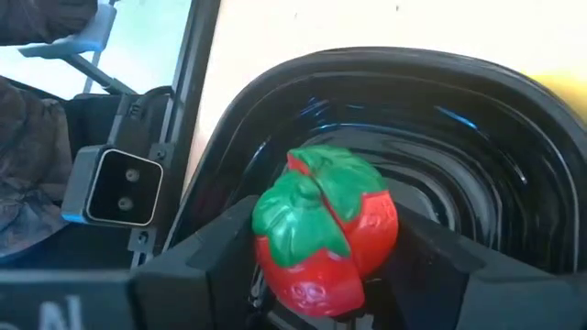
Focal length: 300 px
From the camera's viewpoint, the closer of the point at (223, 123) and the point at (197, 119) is the point at (223, 123).
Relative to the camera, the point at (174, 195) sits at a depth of 21 centimeters.
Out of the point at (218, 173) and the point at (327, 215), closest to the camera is the point at (327, 215).
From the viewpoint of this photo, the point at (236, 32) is 24 centimeters away.
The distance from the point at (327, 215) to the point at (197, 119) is 18 centimeters.
